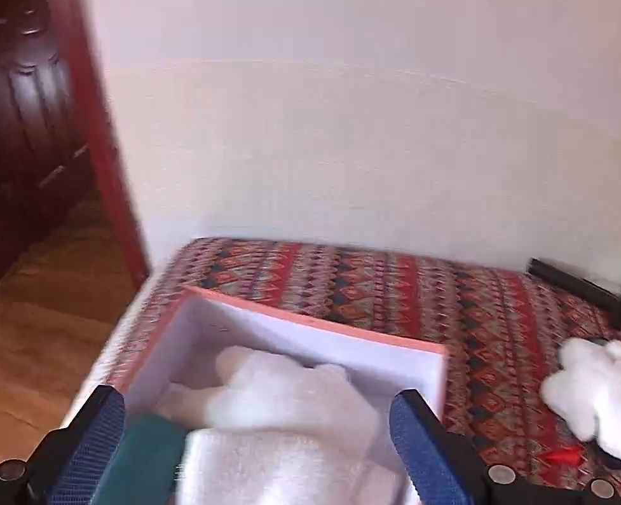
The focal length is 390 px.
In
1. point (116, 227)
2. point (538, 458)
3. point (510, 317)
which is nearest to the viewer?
point (538, 458)

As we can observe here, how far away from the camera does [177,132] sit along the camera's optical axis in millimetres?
679

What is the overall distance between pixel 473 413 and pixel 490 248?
13.78 inches

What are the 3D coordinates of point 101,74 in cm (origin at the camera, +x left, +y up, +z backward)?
(38.0, 34.9, -61.3)

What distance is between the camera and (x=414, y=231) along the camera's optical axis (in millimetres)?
717

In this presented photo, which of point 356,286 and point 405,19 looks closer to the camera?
point 405,19

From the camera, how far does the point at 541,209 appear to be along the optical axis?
2.056 ft

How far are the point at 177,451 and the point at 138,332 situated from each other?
0.898ft

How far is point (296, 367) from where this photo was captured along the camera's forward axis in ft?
1.411

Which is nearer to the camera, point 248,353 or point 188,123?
point 248,353

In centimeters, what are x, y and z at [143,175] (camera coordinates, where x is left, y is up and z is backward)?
(34.0, 16.5, -75.3)

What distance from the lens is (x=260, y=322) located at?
1.495 ft

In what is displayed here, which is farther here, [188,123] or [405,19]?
[188,123]

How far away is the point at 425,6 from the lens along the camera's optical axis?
1.539 feet

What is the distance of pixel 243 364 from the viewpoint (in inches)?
17.54

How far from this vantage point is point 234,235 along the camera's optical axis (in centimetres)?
80.4

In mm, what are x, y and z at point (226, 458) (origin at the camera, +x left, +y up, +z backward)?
(73, -191, -321)

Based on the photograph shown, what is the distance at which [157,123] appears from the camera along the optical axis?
2.198 feet

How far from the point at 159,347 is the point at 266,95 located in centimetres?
43.0

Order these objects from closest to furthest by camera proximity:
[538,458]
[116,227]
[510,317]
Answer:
1. [538,458]
2. [510,317]
3. [116,227]

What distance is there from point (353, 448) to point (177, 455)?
0.589 ft

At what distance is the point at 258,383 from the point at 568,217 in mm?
622

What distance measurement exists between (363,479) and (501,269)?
0.517 meters
